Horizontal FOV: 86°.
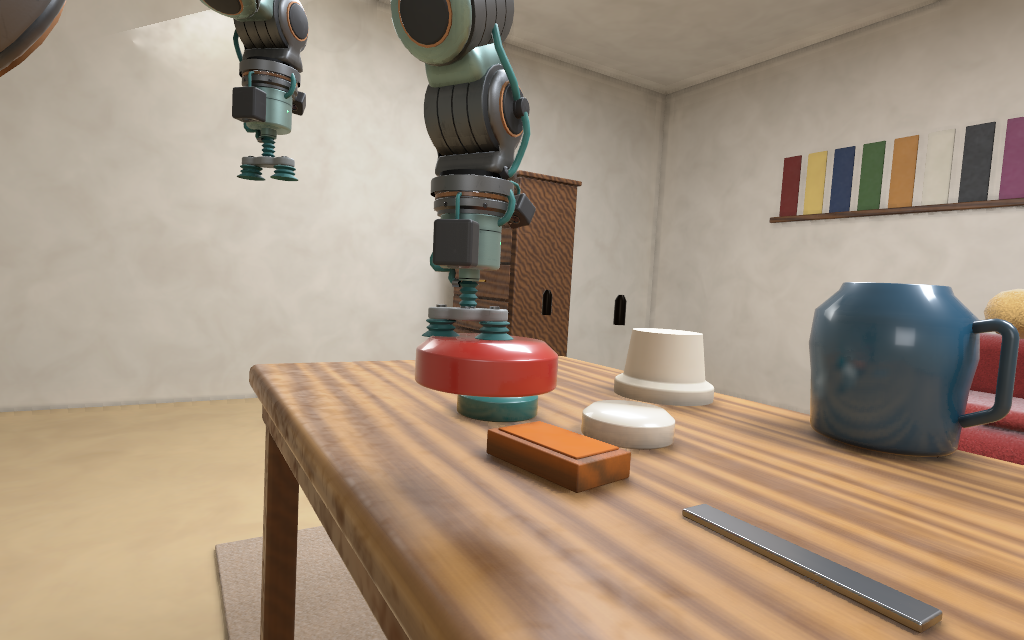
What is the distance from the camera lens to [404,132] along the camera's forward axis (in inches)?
179.59

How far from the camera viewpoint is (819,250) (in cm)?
460.5

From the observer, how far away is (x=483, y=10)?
0.394 meters

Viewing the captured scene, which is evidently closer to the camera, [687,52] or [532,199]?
[532,199]

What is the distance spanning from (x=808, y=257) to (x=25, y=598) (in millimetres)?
5186

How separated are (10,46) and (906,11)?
543.9 cm

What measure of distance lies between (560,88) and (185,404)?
4236mm

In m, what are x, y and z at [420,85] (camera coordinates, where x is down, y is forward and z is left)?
(-1.968, 4.598, 0.768)

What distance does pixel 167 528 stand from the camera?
2.020 metres

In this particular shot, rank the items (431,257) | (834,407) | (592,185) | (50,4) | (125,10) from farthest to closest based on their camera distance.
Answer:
(592,185), (125,10), (834,407), (431,257), (50,4)

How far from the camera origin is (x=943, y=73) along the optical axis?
3876mm

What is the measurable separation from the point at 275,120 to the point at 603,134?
17.751ft

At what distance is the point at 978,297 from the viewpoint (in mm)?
3691

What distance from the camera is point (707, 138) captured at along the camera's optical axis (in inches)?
220.09

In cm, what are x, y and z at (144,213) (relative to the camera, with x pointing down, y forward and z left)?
(-71.5, 367.9, 246.8)

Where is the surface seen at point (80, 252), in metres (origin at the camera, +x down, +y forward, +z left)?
(-0.434, 3.520, 2.772)

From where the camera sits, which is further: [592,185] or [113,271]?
[592,185]

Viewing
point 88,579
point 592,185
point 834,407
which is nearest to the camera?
point 834,407

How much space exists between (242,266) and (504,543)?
4.149 metres

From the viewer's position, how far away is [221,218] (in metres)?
3.918

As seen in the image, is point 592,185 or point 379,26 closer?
point 379,26

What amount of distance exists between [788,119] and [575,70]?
2025 mm

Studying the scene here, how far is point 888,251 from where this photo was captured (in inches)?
163.77
